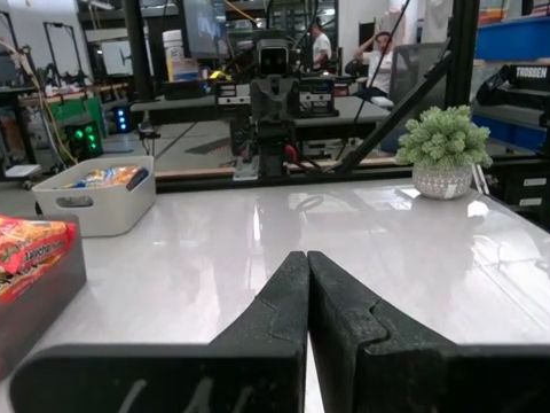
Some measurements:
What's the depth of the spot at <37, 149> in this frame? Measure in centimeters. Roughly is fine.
408cm
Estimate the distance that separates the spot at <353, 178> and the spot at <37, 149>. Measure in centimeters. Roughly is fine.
438cm
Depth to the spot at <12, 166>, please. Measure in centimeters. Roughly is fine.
373cm
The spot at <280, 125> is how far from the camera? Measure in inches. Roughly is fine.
28in
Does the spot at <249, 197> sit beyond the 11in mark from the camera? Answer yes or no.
yes
